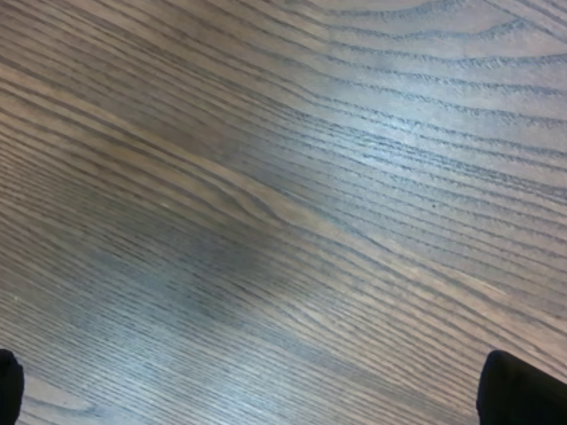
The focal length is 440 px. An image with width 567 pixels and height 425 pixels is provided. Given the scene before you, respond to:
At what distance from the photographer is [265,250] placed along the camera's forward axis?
0.761 ft

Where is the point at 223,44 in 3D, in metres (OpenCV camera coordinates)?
(-0.029, -0.082, 0.211)

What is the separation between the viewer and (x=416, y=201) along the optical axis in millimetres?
231

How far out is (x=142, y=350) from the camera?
0.240 m

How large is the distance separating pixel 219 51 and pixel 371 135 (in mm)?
86

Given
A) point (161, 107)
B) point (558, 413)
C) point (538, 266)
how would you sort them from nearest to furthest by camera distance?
point (558, 413) → point (161, 107) → point (538, 266)

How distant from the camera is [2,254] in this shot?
226 millimetres

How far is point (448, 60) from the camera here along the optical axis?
0.716ft

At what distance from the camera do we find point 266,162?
223mm

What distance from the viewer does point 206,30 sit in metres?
0.210

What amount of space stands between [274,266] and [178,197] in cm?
6.3

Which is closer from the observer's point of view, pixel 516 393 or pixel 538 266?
pixel 516 393

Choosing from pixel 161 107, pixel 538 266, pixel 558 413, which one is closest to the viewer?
pixel 558 413

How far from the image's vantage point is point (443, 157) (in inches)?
8.94

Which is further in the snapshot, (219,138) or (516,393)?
(219,138)

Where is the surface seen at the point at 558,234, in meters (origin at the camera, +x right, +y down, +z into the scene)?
(0.142, 0.012, 0.238)

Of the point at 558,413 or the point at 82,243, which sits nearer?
the point at 558,413

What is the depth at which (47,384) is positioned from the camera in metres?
0.242

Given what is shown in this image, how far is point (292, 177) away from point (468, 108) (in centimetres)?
9.3

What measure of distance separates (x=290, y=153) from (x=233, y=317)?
0.312 feet

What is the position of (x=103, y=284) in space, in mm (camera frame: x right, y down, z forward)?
(-100, 40, 232)

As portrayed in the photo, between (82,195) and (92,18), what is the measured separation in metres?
0.089
